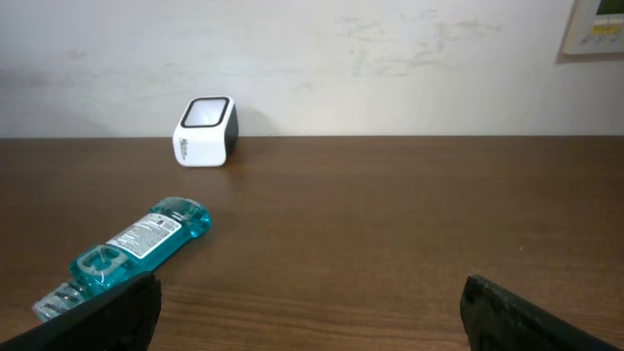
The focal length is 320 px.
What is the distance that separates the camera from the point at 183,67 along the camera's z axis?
60.6 cm

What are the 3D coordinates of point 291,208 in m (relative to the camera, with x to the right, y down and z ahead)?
(-0.024, 0.046, 0.427)

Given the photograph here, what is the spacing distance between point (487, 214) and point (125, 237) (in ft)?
1.370

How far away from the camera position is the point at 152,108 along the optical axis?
25.91 inches

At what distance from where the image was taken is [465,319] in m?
0.092

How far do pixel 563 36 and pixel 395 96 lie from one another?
268 millimetres

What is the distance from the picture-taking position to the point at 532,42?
19.91 inches

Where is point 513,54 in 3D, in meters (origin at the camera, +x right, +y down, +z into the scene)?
(0.337, -0.199, 0.517)

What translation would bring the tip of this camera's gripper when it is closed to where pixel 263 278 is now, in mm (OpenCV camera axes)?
(-46, 71, 226)

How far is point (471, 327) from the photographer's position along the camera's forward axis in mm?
89

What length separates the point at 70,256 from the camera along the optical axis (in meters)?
0.368

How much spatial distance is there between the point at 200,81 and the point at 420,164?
438 mm

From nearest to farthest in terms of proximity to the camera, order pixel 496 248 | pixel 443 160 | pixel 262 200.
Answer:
1. pixel 496 248
2. pixel 262 200
3. pixel 443 160

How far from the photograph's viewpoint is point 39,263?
1.184ft

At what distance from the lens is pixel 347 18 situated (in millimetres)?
526

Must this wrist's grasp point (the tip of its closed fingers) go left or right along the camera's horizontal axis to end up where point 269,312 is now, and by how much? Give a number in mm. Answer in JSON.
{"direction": "left", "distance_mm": 36}

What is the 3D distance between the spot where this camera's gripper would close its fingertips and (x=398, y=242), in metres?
0.281

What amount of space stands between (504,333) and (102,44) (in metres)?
0.750

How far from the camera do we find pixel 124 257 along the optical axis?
30.7 centimetres

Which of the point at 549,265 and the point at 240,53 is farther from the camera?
the point at 240,53

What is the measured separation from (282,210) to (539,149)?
1.453ft

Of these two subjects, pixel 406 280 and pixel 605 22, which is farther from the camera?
pixel 605 22

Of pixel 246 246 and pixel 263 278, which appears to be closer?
pixel 263 278

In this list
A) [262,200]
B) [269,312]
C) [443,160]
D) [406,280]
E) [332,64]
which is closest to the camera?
[269,312]

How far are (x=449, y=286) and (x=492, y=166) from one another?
0.892 ft

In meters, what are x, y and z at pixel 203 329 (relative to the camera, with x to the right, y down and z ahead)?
(-0.093, 0.136, 0.275)

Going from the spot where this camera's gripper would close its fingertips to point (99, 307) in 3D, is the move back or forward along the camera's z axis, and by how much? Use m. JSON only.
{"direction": "back", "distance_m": 0.025}
